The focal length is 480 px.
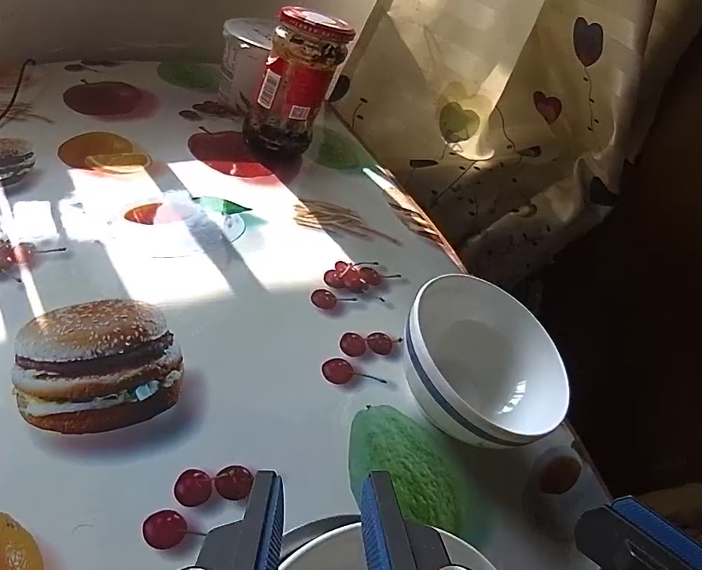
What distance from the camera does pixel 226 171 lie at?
0.386 m

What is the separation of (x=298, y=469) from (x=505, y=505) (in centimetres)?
13.3

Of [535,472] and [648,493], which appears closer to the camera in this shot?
[535,472]

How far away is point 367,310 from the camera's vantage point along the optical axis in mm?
332

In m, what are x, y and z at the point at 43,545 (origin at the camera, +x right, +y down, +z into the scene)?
(-0.131, 0.106, 0.152)

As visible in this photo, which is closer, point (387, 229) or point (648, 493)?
point (387, 229)

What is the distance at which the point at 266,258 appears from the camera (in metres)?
0.329

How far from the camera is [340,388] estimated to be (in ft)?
0.908

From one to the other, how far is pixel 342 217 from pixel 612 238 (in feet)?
2.402

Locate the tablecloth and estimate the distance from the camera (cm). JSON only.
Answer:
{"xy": [101, 356], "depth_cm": 22.9}

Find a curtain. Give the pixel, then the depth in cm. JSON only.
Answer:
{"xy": [518, 34], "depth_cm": 47.3}

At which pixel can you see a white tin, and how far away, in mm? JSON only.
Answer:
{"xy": [247, 61], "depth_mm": 421}

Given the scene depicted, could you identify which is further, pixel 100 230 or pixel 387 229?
pixel 387 229

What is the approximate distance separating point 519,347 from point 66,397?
26.8 centimetres

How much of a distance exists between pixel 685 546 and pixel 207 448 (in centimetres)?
22.5

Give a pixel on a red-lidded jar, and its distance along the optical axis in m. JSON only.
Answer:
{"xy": [298, 81], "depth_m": 0.379}

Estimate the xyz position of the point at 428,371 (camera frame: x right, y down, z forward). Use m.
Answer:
(0.039, 0.042, 0.233)

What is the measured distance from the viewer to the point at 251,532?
8.6 centimetres

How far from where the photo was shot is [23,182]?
291 millimetres

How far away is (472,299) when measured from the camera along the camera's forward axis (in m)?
0.297

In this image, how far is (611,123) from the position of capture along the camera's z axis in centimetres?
50.3
